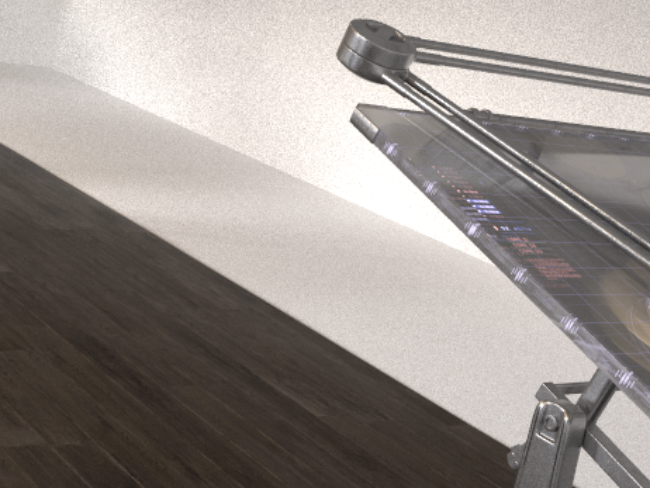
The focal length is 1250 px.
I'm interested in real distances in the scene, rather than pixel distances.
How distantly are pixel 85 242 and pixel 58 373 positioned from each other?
1271 mm

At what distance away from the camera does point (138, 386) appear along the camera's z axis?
3.10 meters

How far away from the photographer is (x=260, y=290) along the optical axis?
4207 millimetres

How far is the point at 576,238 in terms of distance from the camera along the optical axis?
177 centimetres

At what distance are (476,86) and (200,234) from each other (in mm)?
1487

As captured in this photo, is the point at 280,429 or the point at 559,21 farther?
the point at 559,21

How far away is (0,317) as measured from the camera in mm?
3353

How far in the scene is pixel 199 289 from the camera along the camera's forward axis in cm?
404

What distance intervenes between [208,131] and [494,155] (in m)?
5.28

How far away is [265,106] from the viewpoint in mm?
6639

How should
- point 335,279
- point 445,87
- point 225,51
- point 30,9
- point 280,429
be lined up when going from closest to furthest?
point 280,429 < point 335,279 < point 445,87 < point 225,51 < point 30,9

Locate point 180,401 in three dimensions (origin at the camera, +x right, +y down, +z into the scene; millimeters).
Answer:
(-352, 381, 3067)

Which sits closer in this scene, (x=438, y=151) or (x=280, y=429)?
(x=438, y=151)

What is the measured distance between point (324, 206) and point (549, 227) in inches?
161

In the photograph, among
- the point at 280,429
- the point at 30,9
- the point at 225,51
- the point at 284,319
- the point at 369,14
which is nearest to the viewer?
the point at 280,429

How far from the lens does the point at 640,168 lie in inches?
85.2

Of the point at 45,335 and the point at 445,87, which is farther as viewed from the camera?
the point at 445,87

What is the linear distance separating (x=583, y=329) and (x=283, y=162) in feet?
16.5

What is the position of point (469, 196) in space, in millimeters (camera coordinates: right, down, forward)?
(199, -67, 1743)

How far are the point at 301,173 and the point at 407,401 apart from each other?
3063 mm

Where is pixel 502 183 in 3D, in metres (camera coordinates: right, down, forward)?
(0.26, -0.09, 1.84)

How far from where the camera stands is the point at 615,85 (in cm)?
234

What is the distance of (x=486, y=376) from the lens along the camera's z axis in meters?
3.84
